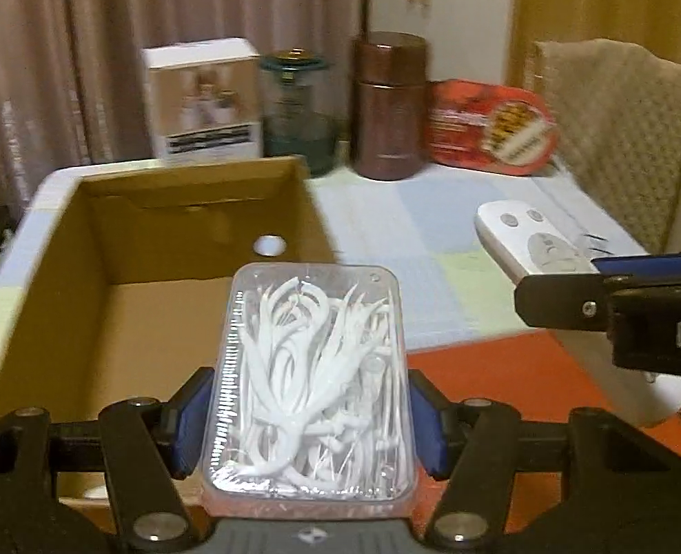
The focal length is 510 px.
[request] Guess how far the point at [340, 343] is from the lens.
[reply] roughly 14.8 centimetres
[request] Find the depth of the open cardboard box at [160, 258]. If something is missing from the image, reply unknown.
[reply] roughly 50.1 centimetres
